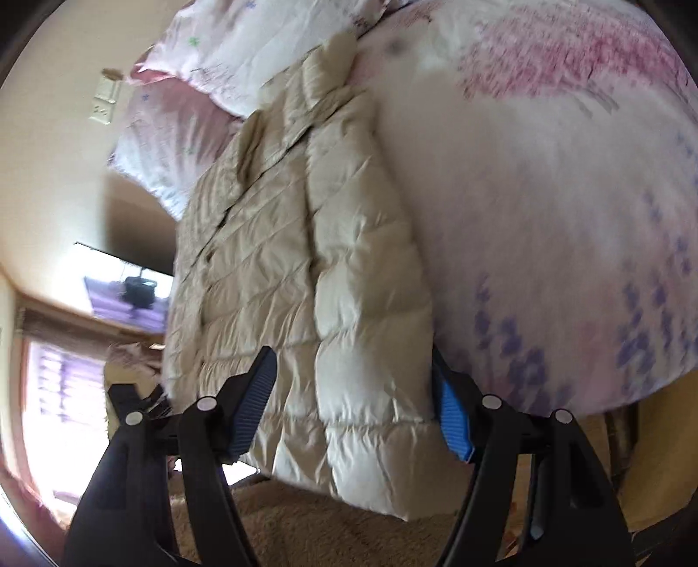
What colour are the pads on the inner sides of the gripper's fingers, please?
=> Blue
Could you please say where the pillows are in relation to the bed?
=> The pillows are on the bed, at its far end.
Checking: how far is the jacket @ column 306, row 262 from my camera right now? Tell me briefly.
=> About 6.6 in.
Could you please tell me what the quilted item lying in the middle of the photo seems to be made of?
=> It seems to be made of padded, quilted fabric.
